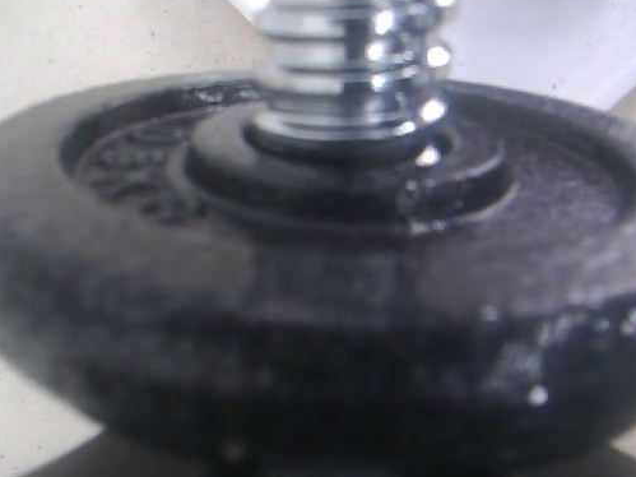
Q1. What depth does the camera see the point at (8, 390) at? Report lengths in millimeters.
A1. About 263 millimeters.

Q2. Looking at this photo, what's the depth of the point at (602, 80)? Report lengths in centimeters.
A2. About 25.1 centimeters.

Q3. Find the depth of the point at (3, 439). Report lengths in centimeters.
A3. About 25.8 centimeters.

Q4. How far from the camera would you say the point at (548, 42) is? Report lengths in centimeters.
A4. About 25.3 centimeters.

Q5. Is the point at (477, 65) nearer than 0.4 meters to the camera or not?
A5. Yep.

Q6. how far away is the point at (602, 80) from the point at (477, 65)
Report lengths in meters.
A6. About 0.049 meters.

